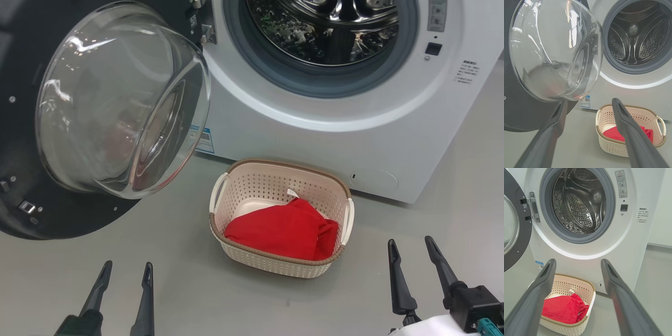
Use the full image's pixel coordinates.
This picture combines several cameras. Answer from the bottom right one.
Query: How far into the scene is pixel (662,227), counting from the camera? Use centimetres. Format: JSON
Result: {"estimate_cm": 90.1}
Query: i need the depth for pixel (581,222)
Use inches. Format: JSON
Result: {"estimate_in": 32.6}
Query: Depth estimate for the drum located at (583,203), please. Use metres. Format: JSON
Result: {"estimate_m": 0.757}
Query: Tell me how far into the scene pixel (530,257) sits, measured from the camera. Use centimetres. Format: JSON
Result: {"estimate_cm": 91.8}
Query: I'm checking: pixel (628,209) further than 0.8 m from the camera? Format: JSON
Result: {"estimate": false}
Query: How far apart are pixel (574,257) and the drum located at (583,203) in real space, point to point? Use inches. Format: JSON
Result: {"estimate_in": 16.2}
